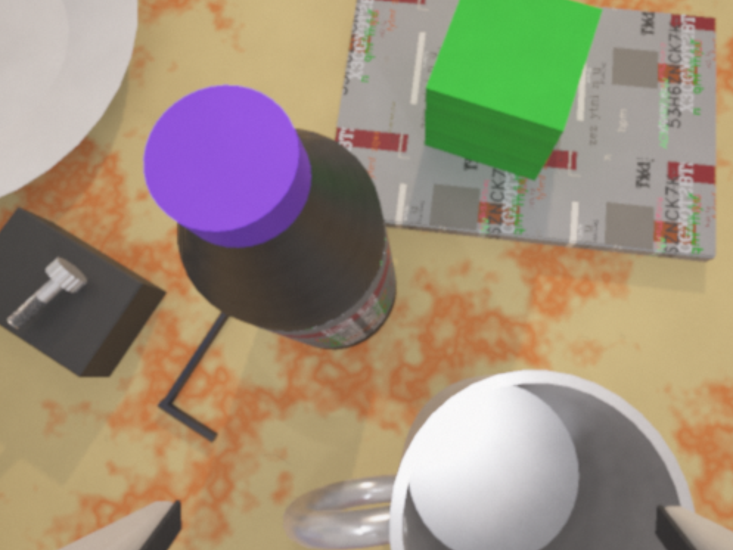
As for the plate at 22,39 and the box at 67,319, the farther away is the plate.
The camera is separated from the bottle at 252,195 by 110 millimetres.
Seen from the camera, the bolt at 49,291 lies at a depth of 240 millimetres.
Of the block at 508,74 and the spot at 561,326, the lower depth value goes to the block at 508,74.
